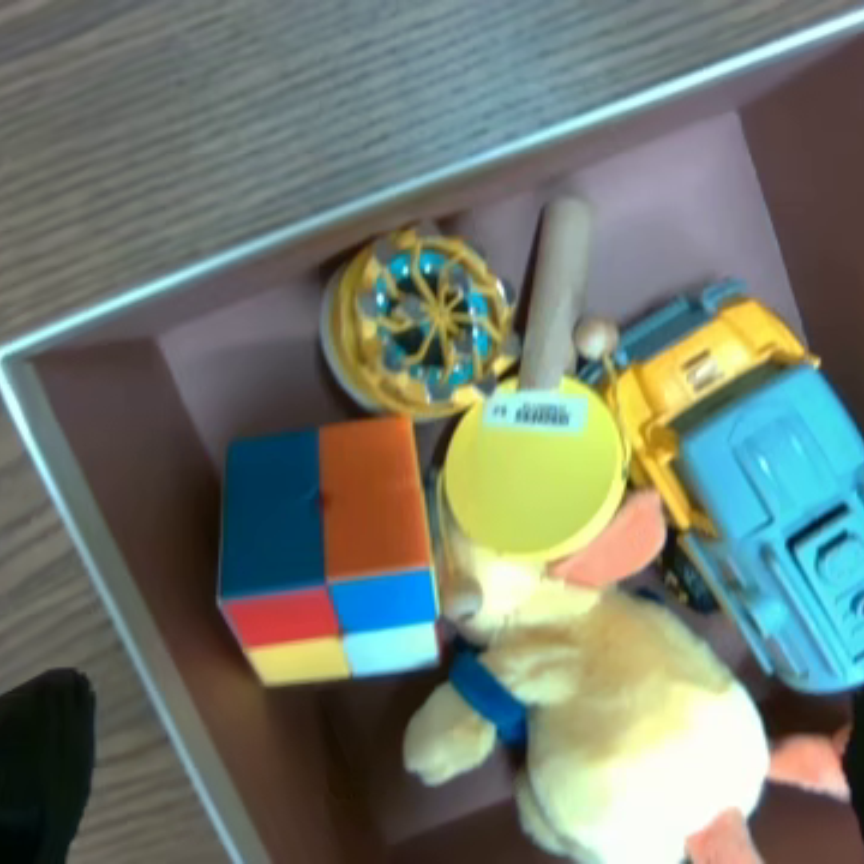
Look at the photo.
After trading the spots of the colourful puzzle cube near column 325, row 579 and the yellow toy near column 651, row 764, which way would the colourful puzzle cube near column 325, row 579 have moved in the picture, right or left?
(A) right (B) left
Answer: (A) right
Suppose you stand behind the camera facing the same way. Which shoulder, right or left, is the yellow toy near column 651, row 764 closer to?
(A) left (B) right
Answer: (B) right
Should I tell a person facing the camera to turn to their left from the toy truck near column 790, row 555 to find the small gold round toy near column 416, row 298?
(A) yes (B) no
Answer: (B) no
If a curtain were drawn across the photo starting from the left edge, would the toy truck near column 790, row 555 be hidden before the centre is?
(A) no (B) yes
Answer: (A) no
To drag a selection box from the center of the yellow toy near column 651, row 764 to the center of the toy truck near column 790, row 555 in top-origin pixel coordinates, would the y displacement be negative or positive?
(A) negative (B) positive
Answer: (A) negative
